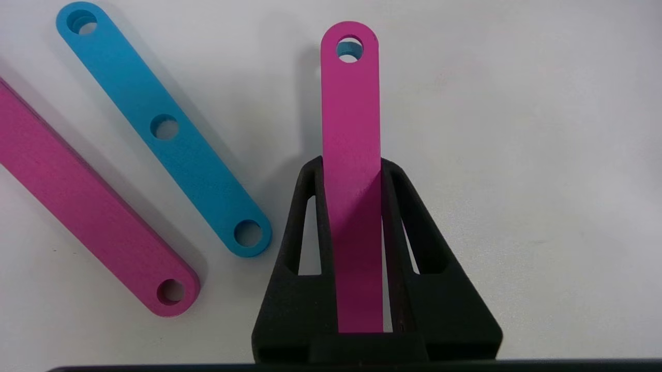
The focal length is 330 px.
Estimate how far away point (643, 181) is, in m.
0.162
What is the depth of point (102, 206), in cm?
11.8
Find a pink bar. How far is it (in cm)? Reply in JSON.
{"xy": [350, 103], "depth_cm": 11.1}
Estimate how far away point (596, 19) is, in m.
0.174
